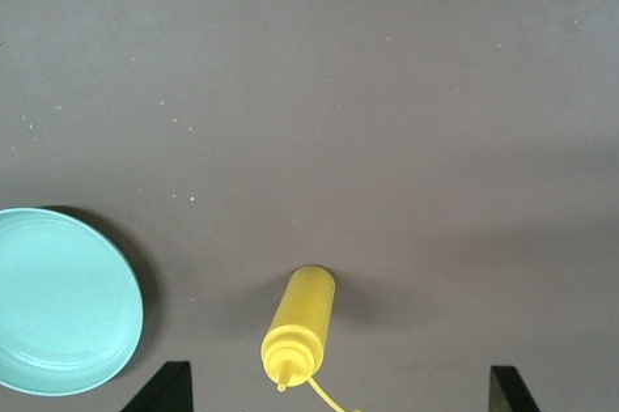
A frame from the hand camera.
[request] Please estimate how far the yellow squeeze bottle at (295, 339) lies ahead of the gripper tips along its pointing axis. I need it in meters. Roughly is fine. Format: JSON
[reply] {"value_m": 0.20}
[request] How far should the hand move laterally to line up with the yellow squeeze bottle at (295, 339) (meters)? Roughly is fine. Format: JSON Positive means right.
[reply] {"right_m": -0.05}
